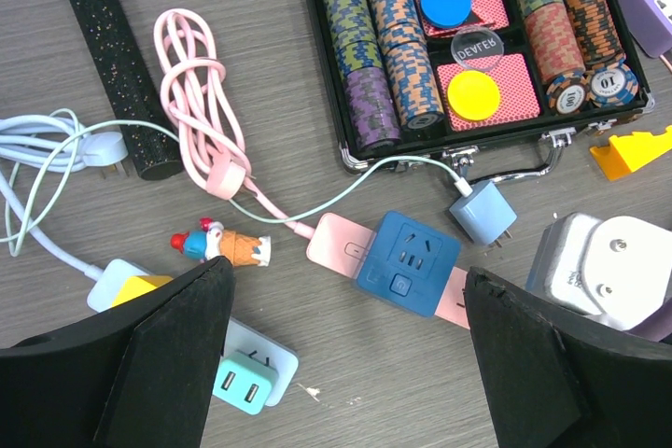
**For a 11 centimeters opening, is the blue cube socket at [412, 254] narrow enough? Format: JSON**
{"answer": true}

**For the log: distance between the blue cube socket at [412, 254] and the pink power strip at [340, 242]? Give it in centimetres. Roughly is fine. Format: JSON**
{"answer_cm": 8}

**farther from camera: the pink power strip at [340, 242] or the blue cube socket at [412, 254]? Format: JSON**
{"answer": "pink power strip"}

